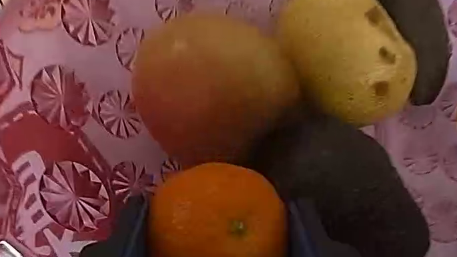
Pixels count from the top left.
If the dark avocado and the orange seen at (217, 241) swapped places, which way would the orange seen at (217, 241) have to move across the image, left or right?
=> right
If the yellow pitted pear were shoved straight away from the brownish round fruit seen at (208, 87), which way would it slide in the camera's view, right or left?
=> right
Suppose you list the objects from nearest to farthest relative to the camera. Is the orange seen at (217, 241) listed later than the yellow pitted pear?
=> no
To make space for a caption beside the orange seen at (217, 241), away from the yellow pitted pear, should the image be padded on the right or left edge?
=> left
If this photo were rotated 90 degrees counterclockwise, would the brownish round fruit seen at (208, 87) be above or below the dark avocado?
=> below
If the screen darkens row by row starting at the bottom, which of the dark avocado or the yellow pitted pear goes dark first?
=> the dark avocado
